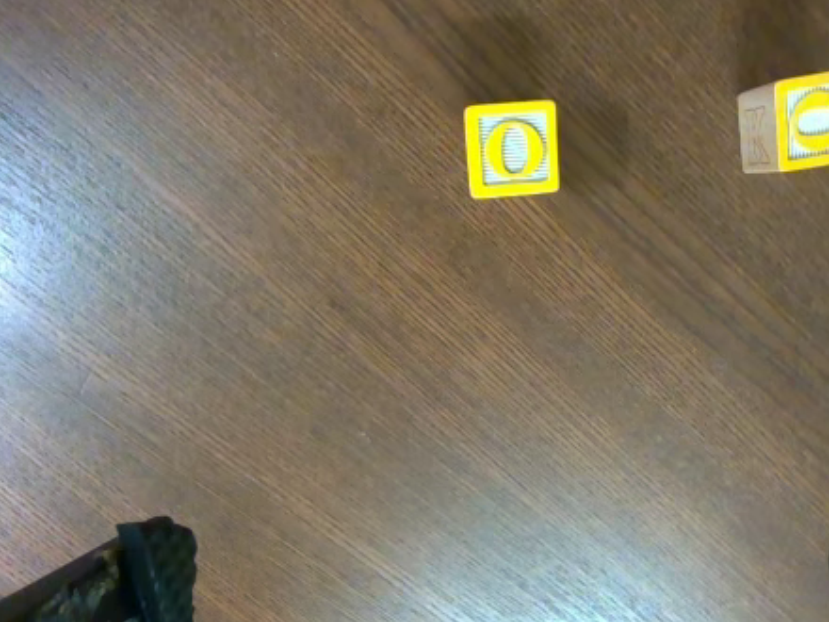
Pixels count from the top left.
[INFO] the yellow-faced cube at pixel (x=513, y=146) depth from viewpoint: 20.7cm
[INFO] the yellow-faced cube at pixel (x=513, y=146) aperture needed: 3.0cm
